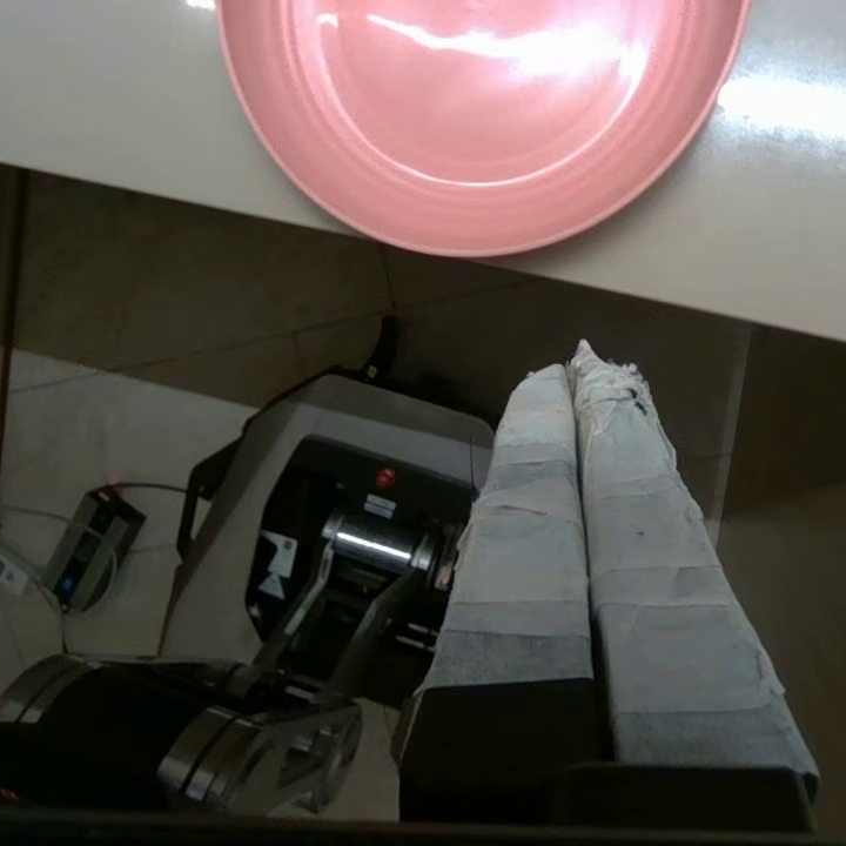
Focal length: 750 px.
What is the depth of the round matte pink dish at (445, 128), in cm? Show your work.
Real span ≈ 16.8 cm
Edge pixels: (255, 128), (699, 128)
Span in the image = 699 - 255 = 444 px
Distance from the camera = focal length · real span / span in the image = 750 · 16.8 / 444 = 28.4 cm
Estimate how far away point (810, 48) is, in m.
0.28
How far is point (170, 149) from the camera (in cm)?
31.3
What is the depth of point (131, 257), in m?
1.24
